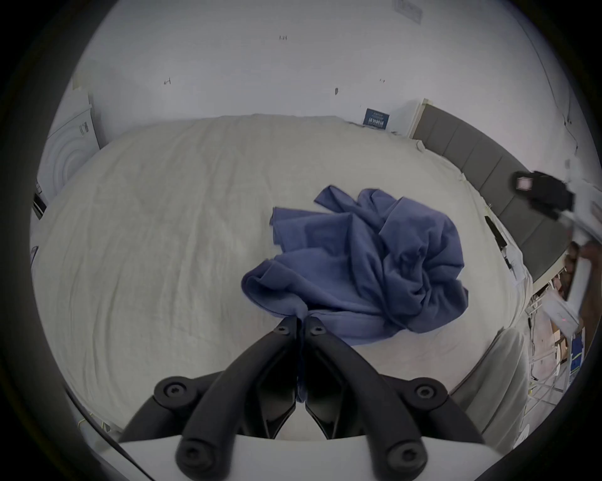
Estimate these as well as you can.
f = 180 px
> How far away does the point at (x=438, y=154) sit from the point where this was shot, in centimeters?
71.5 centimeters
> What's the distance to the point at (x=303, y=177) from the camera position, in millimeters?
368 millimeters
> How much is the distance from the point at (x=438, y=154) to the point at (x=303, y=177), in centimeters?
89.2 centimeters
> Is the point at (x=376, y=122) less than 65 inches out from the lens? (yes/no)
yes
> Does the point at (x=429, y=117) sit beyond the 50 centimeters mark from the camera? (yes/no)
yes
